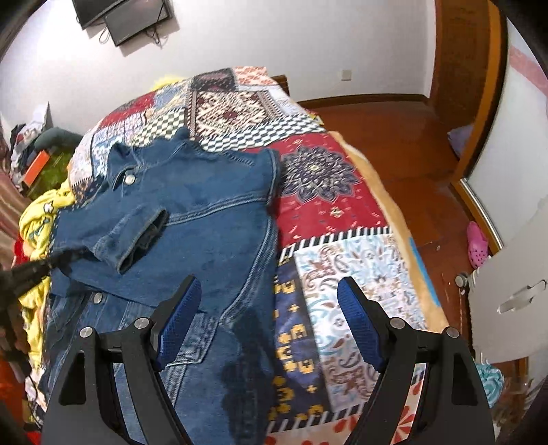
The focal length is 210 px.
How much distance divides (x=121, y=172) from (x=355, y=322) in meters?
0.39

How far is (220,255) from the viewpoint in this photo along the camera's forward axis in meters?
0.20

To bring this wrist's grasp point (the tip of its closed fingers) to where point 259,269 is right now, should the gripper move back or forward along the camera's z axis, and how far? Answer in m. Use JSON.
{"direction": "forward", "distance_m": 0.060}

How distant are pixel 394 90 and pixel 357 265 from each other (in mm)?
1906

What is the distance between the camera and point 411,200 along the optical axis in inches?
32.12

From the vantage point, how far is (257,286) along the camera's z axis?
0.18 metres

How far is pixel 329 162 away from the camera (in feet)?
0.90

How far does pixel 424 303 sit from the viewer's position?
0.17 m

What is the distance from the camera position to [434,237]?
0.69m

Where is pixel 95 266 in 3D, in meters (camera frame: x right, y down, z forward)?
(-0.250, 0.058, 0.229)

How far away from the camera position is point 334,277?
0.18m

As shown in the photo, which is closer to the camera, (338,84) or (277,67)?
(277,67)

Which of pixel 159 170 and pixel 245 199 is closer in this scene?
pixel 245 199

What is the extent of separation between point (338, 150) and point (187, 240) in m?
0.25

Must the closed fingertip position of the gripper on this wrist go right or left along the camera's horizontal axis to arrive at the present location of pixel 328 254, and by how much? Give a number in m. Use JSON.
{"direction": "right", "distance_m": 0.056}

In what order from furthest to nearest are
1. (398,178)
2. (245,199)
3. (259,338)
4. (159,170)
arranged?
(398,178) > (159,170) > (245,199) > (259,338)

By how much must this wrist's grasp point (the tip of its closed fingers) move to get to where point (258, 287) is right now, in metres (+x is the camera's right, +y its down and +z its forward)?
(-0.009, 0.017, 0.050)

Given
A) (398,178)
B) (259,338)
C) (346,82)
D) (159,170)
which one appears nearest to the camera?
(259,338)

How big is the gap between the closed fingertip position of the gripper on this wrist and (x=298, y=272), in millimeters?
65

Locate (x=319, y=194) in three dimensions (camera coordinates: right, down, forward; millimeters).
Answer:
(60, -37, 236)

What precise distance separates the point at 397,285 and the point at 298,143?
0.24m

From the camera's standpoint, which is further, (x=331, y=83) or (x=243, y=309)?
(x=331, y=83)

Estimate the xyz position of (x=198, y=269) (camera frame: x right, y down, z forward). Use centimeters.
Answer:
(-6.8, 4.2, 19.8)

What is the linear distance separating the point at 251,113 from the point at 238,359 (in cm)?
48.7

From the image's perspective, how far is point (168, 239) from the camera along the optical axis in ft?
0.75

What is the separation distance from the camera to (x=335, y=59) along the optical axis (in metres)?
1.08

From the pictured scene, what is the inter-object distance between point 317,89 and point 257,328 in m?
1.62
